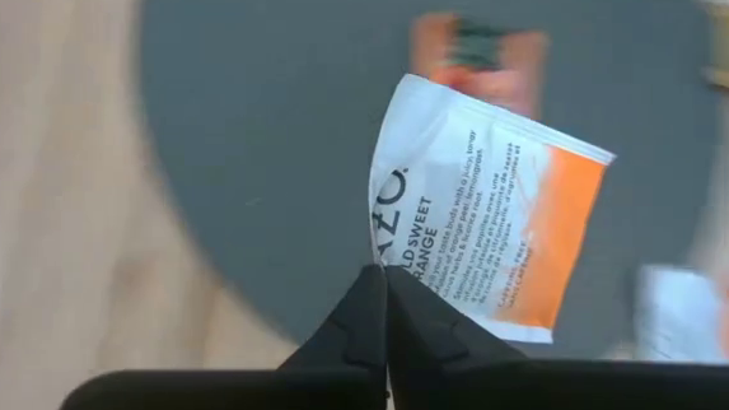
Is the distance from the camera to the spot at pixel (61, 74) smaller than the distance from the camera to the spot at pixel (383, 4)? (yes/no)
Yes.
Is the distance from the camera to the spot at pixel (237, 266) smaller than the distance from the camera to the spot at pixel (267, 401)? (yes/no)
No.
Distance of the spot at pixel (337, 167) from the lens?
21.9 centimeters.
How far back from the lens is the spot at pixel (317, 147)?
21.8 centimeters.
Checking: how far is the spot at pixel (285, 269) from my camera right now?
20.3 centimeters.
